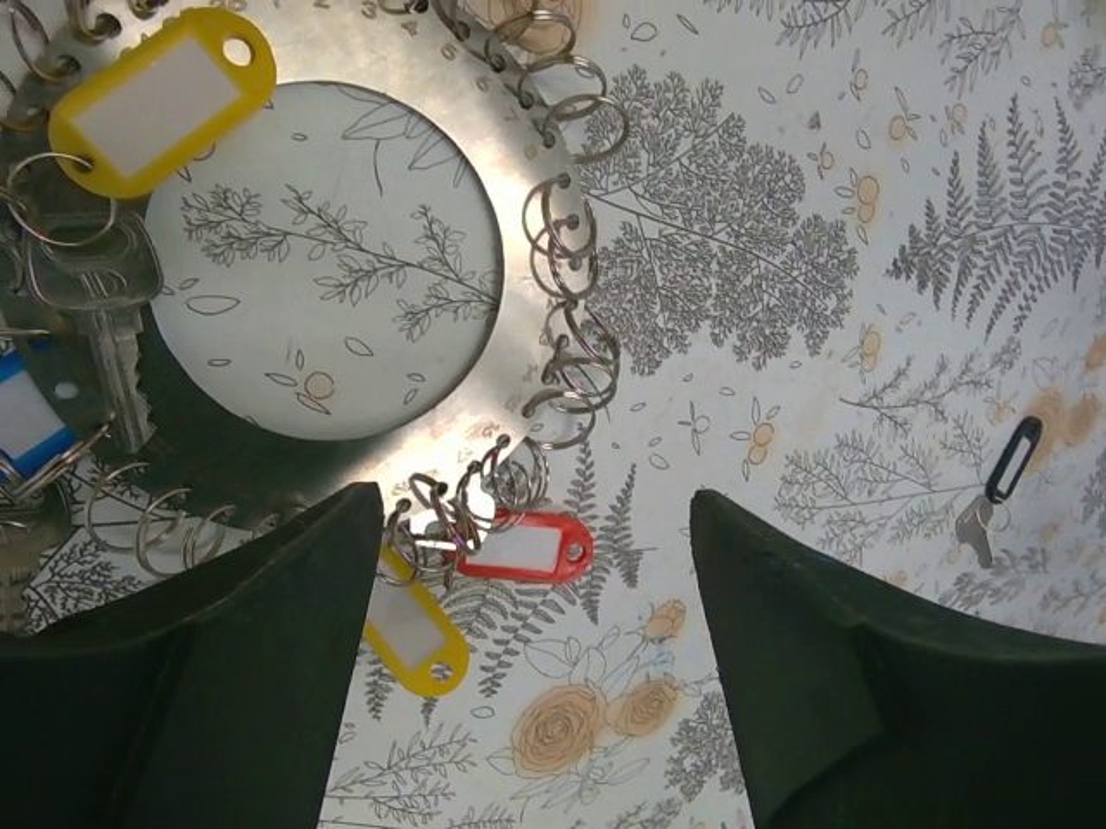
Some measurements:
If a line-scan sensor read this frame column by column starting from the right edge, which would it capture first, the red tag located at <546, 548> or the yellow-tagged key located at <144, 116>?
Options: the yellow-tagged key | the red tag
Answer: the red tag
If the photo is rotated 90 degrees clockwise, which ends up farther left: the red tag located at <546, 548> or the yellow-tagged key located at <144, 116>?
Options: the yellow-tagged key | the red tag
Answer: the red tag
Turn the image a quarter turn counterclockwise. Which of the red tag located at <546, 548> or the yellow-tagged key located at <144, 116> would then be further right?
Options: the red tag | the yellow-tagged key
Answer: the red tag
To make the yellow-tagged key located at <144, 116> bump the red tag located at <546, 548> by a sideways shove, should the shove go rightward or leftward, as the camera sees it?
Options: rightward | leftward
Answer: rightward
